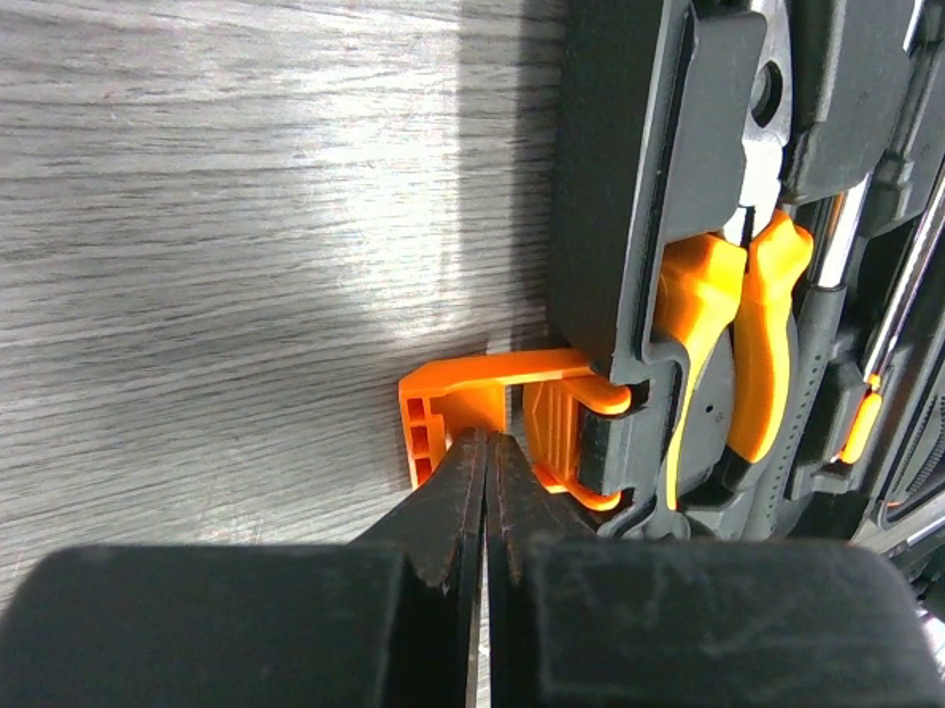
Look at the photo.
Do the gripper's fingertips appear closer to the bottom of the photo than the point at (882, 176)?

yes

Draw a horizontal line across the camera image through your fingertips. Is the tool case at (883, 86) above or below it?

above

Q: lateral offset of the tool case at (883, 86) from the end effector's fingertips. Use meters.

0.086 to the right

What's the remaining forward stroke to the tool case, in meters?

0.048

